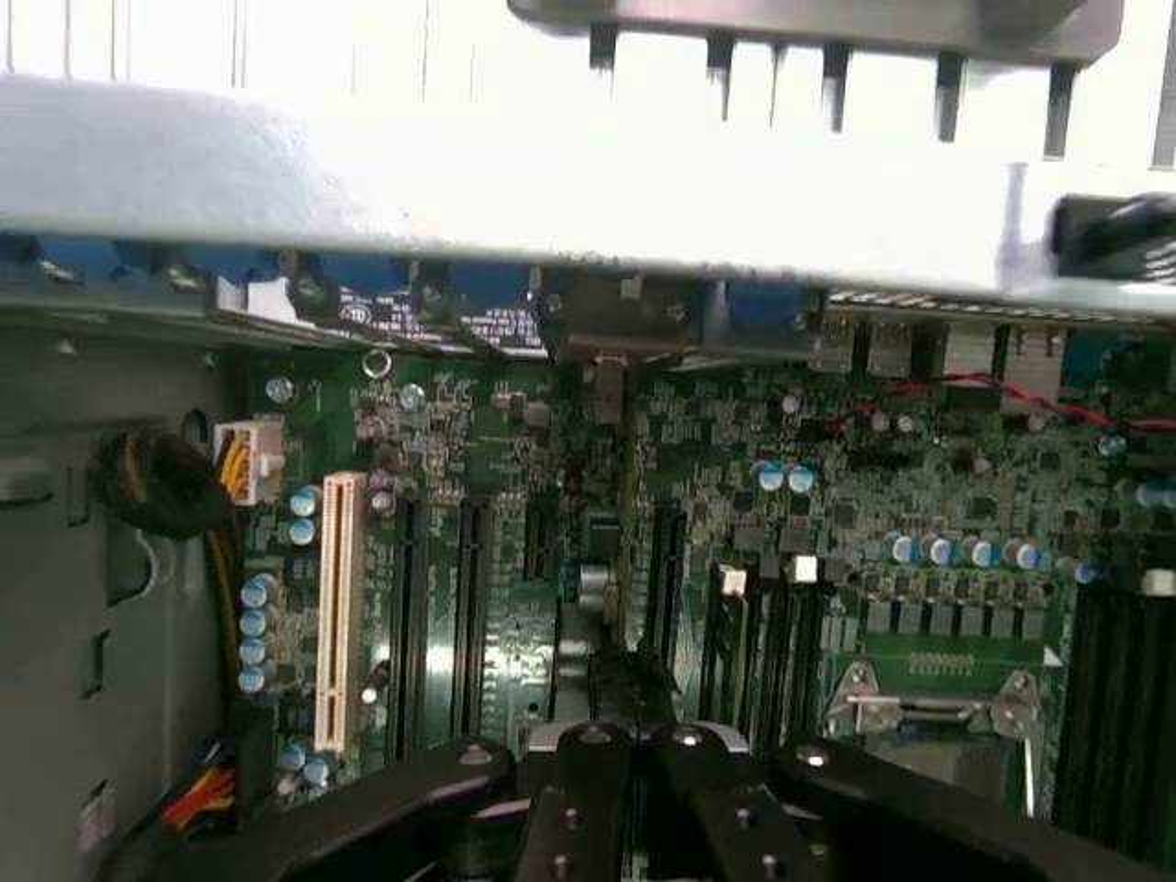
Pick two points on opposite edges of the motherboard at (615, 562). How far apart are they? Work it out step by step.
Physical span ≈ 27.8 cm
Opposite edges: (246, 556), (1102, 571)
Span in pixels = √((1102 − 246)² + (571 − 556)²) = 856 px
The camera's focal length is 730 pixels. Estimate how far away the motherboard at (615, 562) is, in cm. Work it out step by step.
Distance from the camera = focal length × physical span ÷ span in pixels = 730 × 27.8 ÷ 856 = 23.7 cm
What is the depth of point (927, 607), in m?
0.237
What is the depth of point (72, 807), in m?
0.167
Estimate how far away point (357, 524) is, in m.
0.222
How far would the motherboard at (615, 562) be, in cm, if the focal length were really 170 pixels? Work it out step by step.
Distance from the camera = focal length × physical span ÷ span in pixels = 170 × 27.8 ÷ 856 = 5.5 cm
